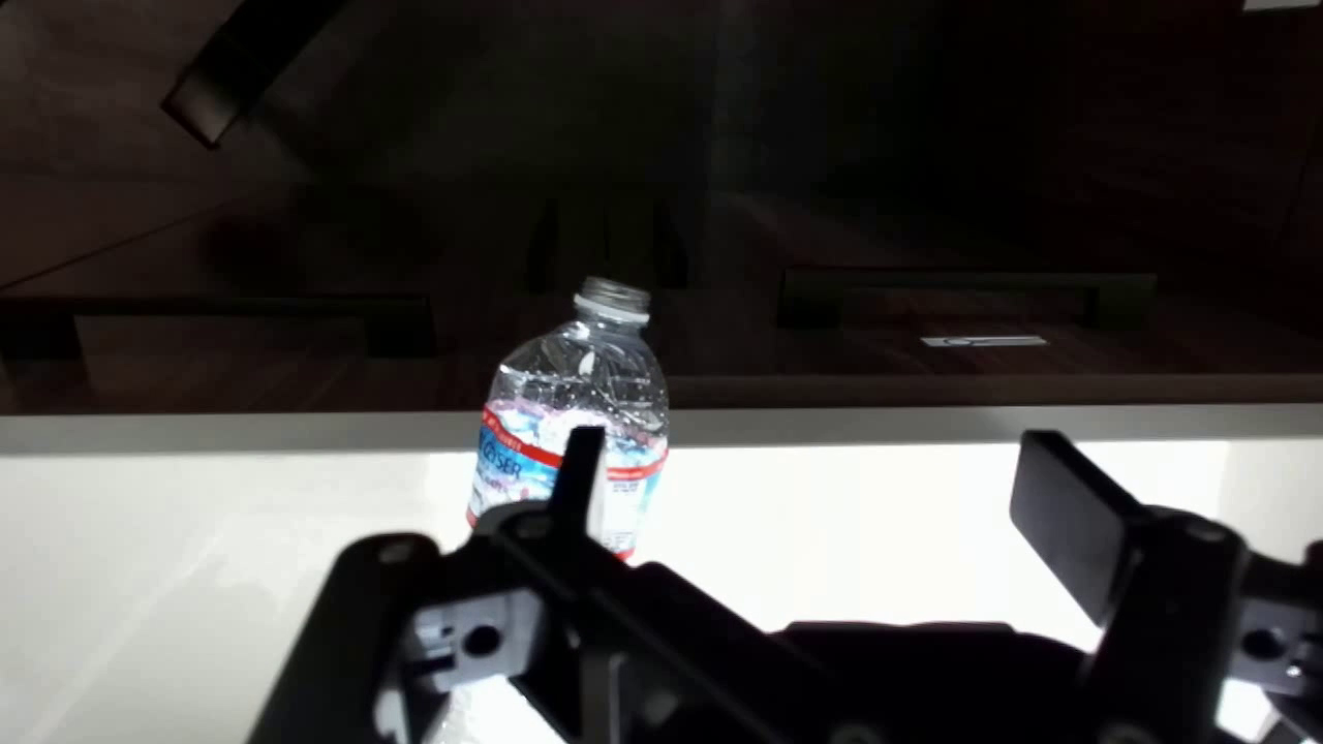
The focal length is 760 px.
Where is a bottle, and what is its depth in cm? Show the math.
Position in the image: (579, 386)
Opposite edges: (489, 393), (668, 430)
Size in the image = sqrt((668 - 489)**2 + (430 - 393)**2) = 183 px
Real size ~ 6.7 cm
Depth = focal length * real size / size in the image = 760 * 6.7 / 183 = 27.8 cm
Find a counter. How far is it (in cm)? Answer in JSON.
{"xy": [817, 466], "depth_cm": 33.6}
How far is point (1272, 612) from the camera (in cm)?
11.1
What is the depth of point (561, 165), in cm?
112.6
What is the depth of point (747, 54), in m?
1.091
